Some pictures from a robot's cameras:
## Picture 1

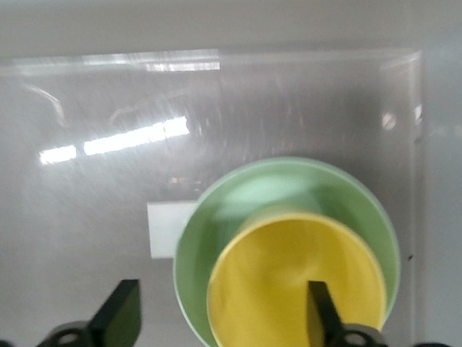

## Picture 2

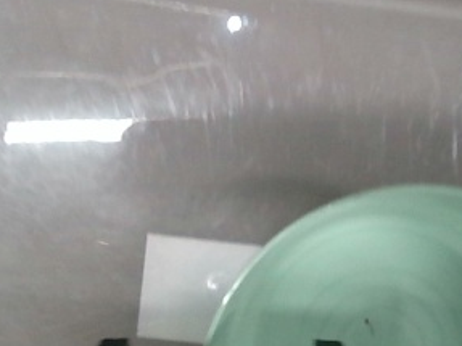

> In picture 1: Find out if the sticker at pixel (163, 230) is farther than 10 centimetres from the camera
Yes
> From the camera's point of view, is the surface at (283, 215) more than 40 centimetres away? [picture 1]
No
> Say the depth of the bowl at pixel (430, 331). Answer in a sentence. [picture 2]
Relative to the camera, the bowl at pixel (430, 331) sits at a depth of 21.6 centimetres.
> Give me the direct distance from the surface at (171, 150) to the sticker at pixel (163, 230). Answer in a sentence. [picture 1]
Measured point to point, the surface at (171, 150) and the sticker at pixel (163, 230) are 5.2 centimetres apart.
